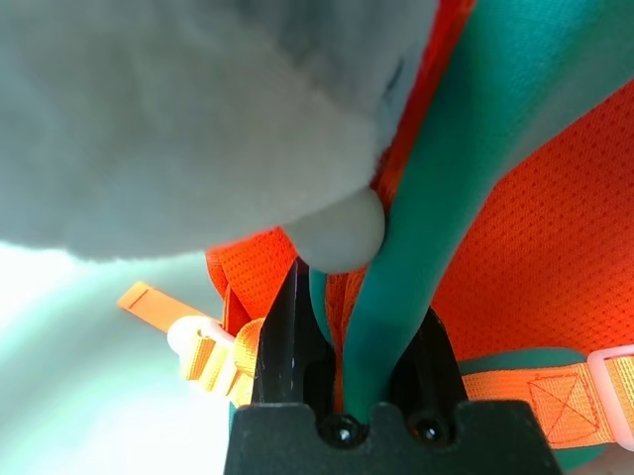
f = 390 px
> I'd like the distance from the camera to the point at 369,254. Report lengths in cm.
7.0
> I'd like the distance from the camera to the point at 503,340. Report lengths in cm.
14.0
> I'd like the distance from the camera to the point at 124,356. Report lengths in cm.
27.1
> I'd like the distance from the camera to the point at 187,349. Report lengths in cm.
17.1
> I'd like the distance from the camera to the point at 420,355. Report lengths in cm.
8.2
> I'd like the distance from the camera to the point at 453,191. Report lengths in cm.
6.4
